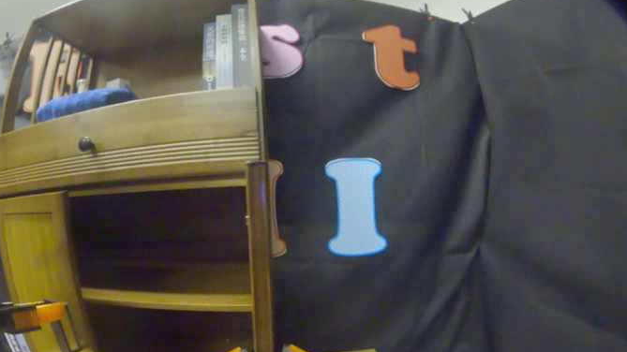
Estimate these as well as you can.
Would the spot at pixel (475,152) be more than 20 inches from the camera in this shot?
Yes
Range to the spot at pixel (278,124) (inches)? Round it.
Looks like 32 inches.
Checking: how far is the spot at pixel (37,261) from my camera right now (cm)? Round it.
32 centimetres from the camera.
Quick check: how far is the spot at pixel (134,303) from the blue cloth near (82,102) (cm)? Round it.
It's about 42 centimetres.
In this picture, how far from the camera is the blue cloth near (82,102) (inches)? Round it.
15 inches from the camera.
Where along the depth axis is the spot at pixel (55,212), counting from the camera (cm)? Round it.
The spot at pixel (55,212) sits about 32 centimetres away.
